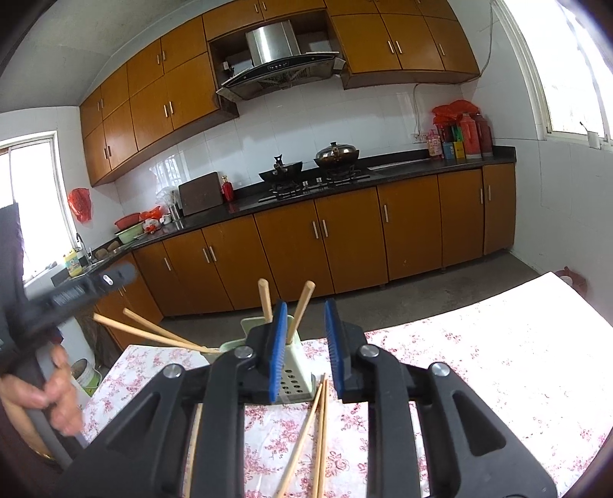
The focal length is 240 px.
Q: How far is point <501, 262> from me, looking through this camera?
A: 4.5 feet
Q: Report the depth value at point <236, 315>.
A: 5.6 feet
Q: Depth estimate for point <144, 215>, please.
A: 6.2 feet
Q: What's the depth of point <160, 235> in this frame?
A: 5.0 feet
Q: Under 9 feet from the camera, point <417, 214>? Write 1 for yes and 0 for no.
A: 1
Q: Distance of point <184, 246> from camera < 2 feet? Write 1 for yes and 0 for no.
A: 0
